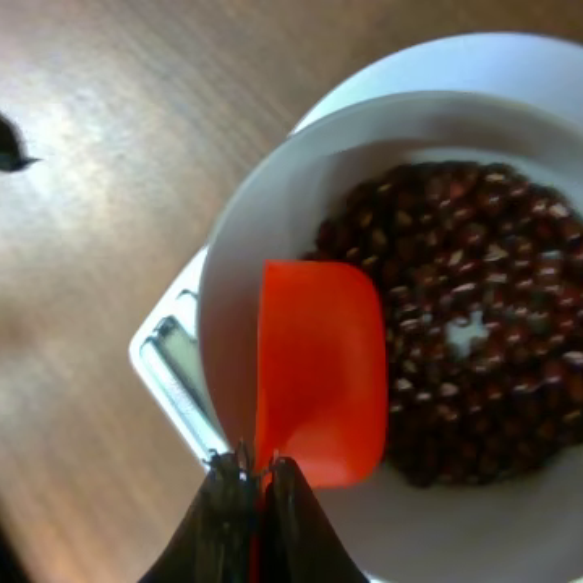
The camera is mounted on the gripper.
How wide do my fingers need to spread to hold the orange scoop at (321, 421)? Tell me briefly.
30 mm
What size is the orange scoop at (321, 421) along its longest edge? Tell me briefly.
Approximately 51 mm.
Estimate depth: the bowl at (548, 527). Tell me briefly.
124 mm.
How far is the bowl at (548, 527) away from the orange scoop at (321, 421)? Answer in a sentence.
I'd say 62 mm.
